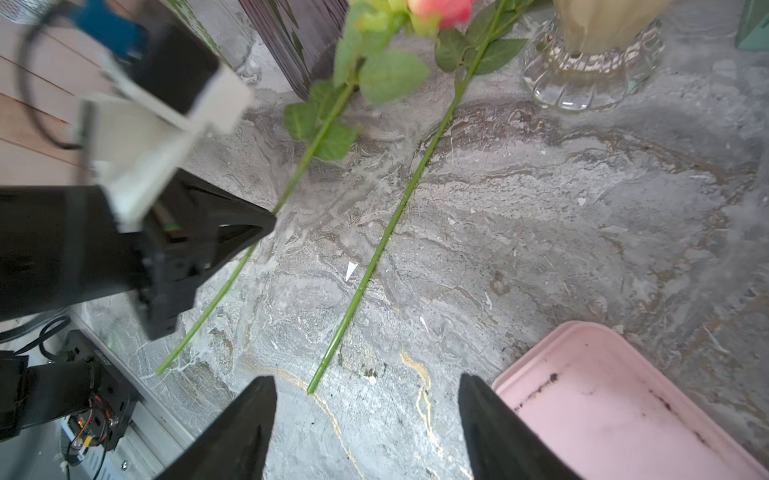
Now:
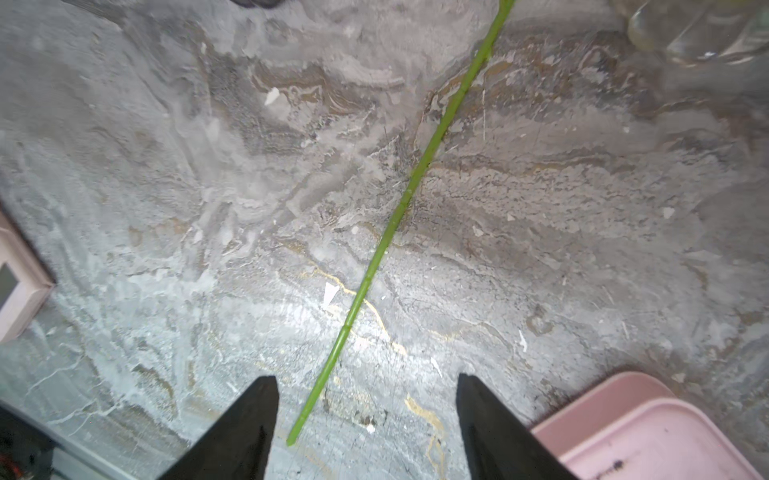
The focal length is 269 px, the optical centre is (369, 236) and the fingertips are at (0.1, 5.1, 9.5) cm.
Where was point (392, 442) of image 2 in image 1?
[388, 393]
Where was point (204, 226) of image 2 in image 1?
[277, 227]
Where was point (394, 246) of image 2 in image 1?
[395, 234]
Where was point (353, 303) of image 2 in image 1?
[365, 274]
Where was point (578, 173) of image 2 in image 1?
[515, 180]
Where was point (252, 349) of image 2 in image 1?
[293, 313]
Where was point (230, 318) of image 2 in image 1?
[282, 290]
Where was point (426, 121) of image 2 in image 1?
[417, 156]
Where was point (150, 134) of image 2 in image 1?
[257, 176]
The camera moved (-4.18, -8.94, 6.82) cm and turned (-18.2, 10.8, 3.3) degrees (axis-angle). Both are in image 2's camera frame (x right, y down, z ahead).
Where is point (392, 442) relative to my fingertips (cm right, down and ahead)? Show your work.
Same point in image 1: (388, 393)
Lens distortion: small
Corrected for the turn = (388, 393) rotated by (18.2, -10.8, -3.3) degrees = (343, 294)
Shift in y = 294 - 442 = -148 px
Pixels from centre = 294 - 236 = 58 px
Depth = (focal length * move down - pixels from centre * move ahead) / shift = (269 * (-8.94) - 58 * 6.82) / (-148) = (-2404.86 - 395.56) / (-148) = -2800.42 / (-148) = 18.9 cm
Right of the camera ~ 1.6 cm
Down from the camera ~ 13.5 cm
Offset = (right, down, depth) - fingertips = (1.6, 13.5, 18.9) - (0.1, 5.1, 9.5) = (1.5, 8.4, 9.4) cm
Between the fingers? no
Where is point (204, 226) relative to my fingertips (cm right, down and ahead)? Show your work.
Same point in image 1: (277, 227)
Lens distortion: small
Corrected for the turn = (277, 227) rotated by (18.2, -10.8, -3.3) degrees = (204, 140)
Shift in y = 140 - 226 = -86 px
Pixels from centre = 140 - 236 = -96 px
Depth = (focal length * move down - pixels from centre * move ahead) / shift = (269 * (-8.94) - (-96) * 6.82) / (-86) = (-2404.86 - (-654.72)) / (-86) = -1750.14 / (-86) = 20.4 cm
Right of the camera = (x - centre x) * depth / focal length = (204 - 369) * 20.4 / 269 = -12.5 cm
Down from the camera = (y - centre y) * depth / focal length = (226 - 236) * 20.4 / 269 = -0.8 cm
Offset = (right, down, depth) - fingertips = (-12.5, -0.8, 20.4) - (0.1, 5.1, 9.5) = (-12.6, -5.9, 10.9) cm
Between the fingers? no
